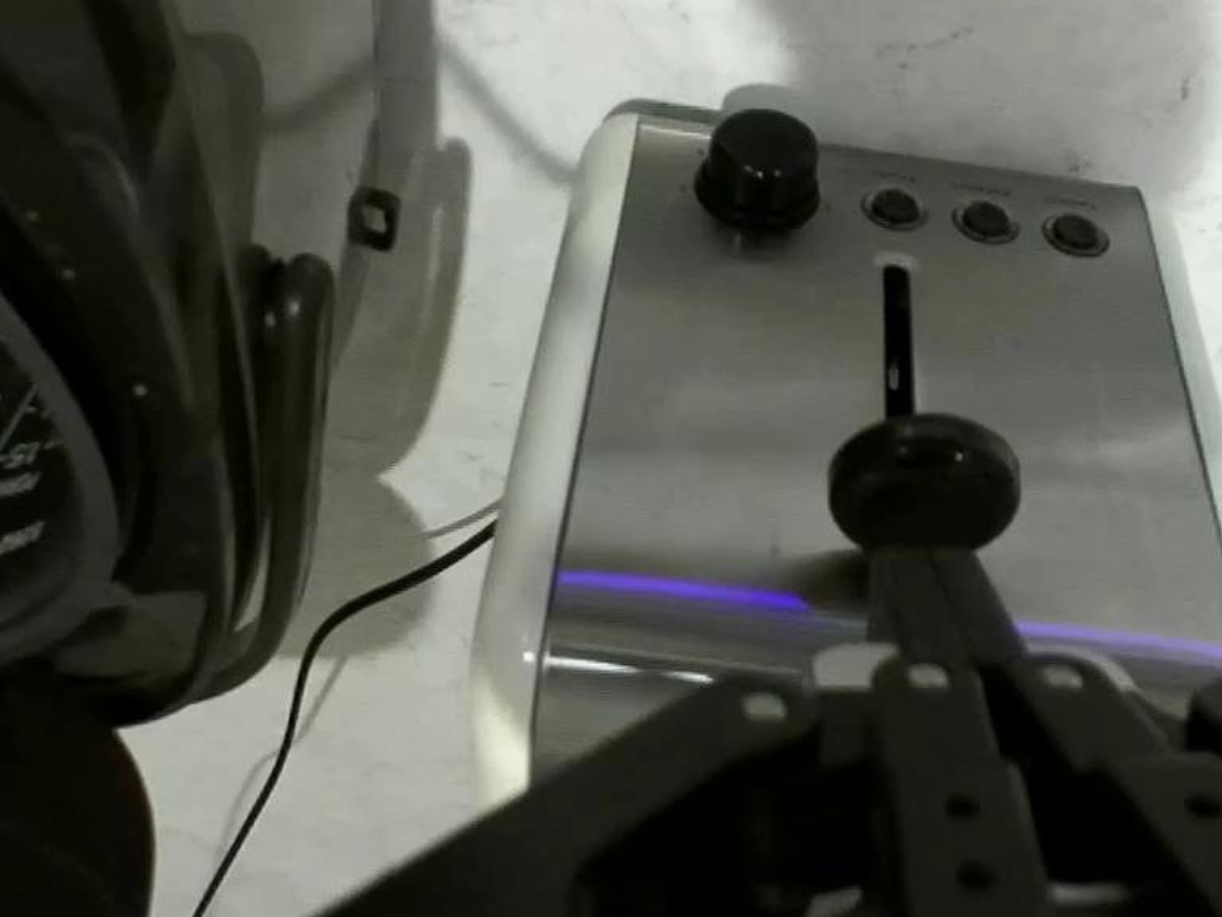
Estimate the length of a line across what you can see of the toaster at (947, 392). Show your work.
Real size ~ 15.3 cm
Edges: (513, 458), (1194, 356)
Apparent size = sqrt((1194 - 513)**2 + (458 - 356)**2) = 689 px
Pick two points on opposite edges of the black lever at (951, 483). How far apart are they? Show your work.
Real size ~ 3.1 cm
Edges: (828, 483), (1019, 483)
Apparent size = 1019 - 828 = 191 px
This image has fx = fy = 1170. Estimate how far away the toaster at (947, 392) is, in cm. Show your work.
Distance from the camera = focal length * real size / apparent size = 1170 * 15.3 / 689 = 26.0 cm
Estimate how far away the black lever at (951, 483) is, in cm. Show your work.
Distance from the camera = focal length * real size / apparent size = 1170 * 3.1 / 191 = 19.0 cm
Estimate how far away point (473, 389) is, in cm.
41.7
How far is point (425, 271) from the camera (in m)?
0.374
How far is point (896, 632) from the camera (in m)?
0.145
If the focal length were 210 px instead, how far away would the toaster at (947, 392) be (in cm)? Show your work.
Distance from the camera = focal length * real size / apparent size = 210 * 15.3 / 689 = 4.7 cm
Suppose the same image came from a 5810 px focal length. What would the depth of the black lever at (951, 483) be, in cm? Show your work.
Distance from the camera = focal length * real size / apparent size = 5810 * 3.1 / 191 = 94.3 cm
